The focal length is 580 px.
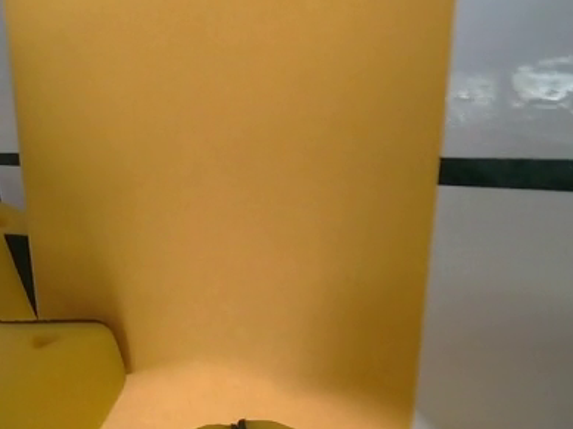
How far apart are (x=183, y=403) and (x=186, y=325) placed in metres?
0.019

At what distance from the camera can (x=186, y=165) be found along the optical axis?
106mm

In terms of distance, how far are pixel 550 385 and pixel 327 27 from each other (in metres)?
0.060

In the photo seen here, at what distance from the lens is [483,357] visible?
0.086m

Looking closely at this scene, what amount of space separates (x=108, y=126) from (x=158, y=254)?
2.7 centimetres

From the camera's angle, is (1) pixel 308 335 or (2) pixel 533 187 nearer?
(2) pixel 533 187

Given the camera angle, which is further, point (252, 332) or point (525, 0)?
point (252, 332)

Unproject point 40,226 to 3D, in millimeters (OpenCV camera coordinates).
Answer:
(-54, 3, 124)

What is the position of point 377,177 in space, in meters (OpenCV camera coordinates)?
(0.014, -0.006, 0.090)

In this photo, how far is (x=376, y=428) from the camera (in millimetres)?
101

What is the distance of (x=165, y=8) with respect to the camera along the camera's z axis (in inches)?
3.92

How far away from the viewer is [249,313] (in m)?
0.108

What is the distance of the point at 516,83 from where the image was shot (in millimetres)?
76

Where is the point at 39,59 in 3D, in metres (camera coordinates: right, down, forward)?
(-0.049, -0.031, 0.113)

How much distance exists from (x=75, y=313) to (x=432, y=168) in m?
0.083

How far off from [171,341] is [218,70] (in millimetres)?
54

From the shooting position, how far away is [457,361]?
0.089 meters

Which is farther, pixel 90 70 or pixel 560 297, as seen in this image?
pixel 90 70

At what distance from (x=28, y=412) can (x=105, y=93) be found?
0.194ft

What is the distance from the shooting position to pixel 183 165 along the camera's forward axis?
0.106m

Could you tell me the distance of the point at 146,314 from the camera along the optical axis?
0.384 ft
